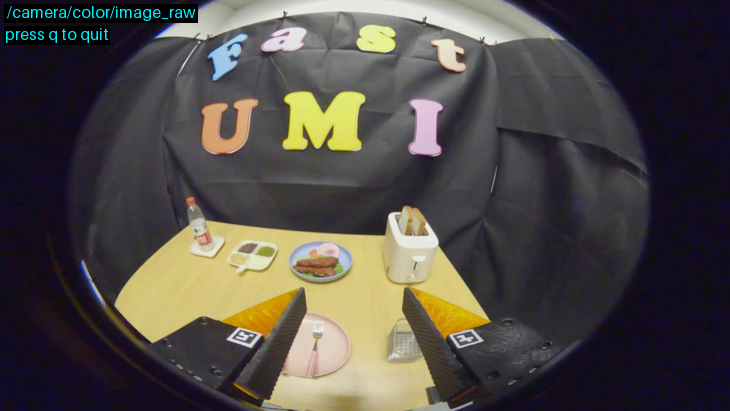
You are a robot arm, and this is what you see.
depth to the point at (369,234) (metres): 0.930
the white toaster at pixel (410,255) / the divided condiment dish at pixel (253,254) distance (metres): 0.489
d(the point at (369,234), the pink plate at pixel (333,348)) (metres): 0.669
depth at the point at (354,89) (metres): 0.693
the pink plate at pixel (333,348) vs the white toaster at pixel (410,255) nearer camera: pink plate
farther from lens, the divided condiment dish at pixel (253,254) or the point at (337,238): point at (337,238)
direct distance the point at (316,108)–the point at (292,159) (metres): 0.267
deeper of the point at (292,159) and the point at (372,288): point at (292,159)
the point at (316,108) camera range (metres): 0.706
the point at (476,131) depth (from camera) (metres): 0.780
